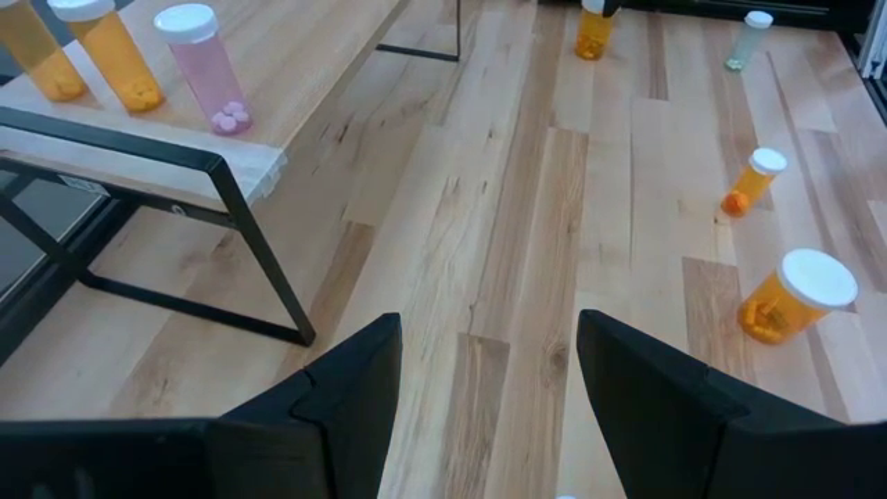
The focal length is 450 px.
can you tell me if the white cap seen at column 818, row 279 is down or up from the pink bottle in the picture? Answer: down
Moving the gripper 0.057 metres ahead, are its fingertips left short of the pink bottle? Reply YES or NO. Answer: YES
Need to move the gripper away from the white cap seen at column 818, row 279 — which way sideways should it go? Answer: left
Could you check if the pink bottle is to the left or right of the white cap seen at column 818, row 279 in this image? Answer: left
